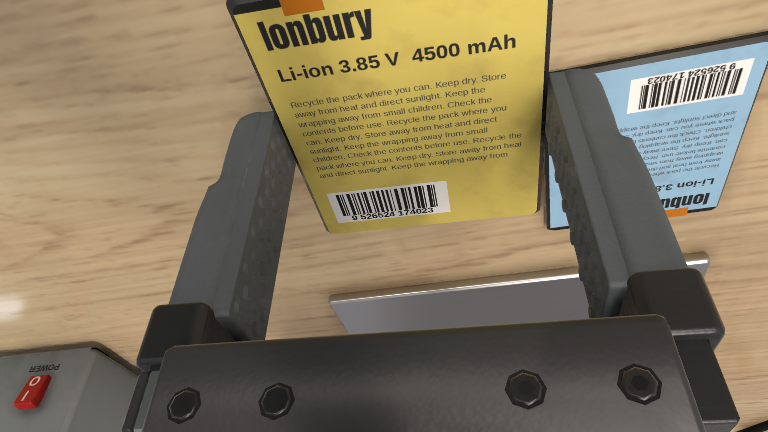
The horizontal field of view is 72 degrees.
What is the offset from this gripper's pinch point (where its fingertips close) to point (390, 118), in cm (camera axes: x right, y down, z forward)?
(-0.5, 0.1, -0.5)

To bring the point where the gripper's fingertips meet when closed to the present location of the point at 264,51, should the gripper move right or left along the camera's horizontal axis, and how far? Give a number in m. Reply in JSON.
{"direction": "left", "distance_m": 0.031}

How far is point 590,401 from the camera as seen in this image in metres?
0.06

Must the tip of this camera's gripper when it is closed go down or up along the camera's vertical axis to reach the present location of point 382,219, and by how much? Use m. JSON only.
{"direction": "down", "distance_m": 0.024}

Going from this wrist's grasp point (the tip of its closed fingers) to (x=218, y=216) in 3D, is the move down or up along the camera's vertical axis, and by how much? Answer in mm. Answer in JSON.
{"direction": "down", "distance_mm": 24}

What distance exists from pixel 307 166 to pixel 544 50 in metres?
0.06

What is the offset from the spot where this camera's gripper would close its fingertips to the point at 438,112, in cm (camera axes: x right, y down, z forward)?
(0.6, 0.0, -0.7)

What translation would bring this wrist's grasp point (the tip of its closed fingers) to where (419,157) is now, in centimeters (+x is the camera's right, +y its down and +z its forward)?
(0.2, 0.9, 0.4)

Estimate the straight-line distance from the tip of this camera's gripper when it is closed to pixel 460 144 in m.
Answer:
0.01

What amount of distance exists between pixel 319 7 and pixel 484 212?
0.07 metres

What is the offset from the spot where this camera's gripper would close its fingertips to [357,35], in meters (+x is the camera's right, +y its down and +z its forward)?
(-0.012, -0.013, -0.022)

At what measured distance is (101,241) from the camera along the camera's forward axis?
0.756 feet

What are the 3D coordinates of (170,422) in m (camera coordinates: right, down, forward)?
(-0.028, 0.027, 0.070)

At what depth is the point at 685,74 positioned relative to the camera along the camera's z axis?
15.3cm

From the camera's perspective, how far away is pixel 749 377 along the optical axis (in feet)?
1.08

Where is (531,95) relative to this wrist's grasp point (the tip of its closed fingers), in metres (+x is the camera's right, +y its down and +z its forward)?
(0.026, -0.003, -0.011)

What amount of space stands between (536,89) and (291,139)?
0.189 feet

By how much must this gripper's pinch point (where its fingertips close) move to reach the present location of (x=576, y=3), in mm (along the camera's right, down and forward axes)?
(44, -33, 13)

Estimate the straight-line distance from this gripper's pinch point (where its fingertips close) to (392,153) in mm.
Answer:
10

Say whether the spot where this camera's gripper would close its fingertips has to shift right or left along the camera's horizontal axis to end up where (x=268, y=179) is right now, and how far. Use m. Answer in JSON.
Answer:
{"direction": "left", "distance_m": 0.032}
